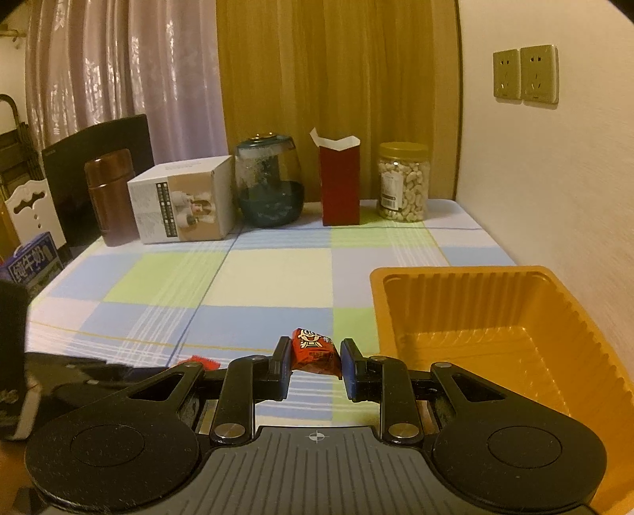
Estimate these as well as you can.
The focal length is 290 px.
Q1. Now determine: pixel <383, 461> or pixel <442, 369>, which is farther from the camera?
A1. Pixel <442, 369>

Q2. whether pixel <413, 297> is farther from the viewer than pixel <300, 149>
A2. No

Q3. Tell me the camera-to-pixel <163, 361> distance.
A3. 28.4 centimeters

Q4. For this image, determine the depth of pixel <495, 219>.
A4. 46.1 centimeters

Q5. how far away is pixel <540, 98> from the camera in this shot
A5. 26.2 centimeters

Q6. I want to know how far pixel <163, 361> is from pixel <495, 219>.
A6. 55.5 centimeters

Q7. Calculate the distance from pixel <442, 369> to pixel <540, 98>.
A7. 41.8 centimeters

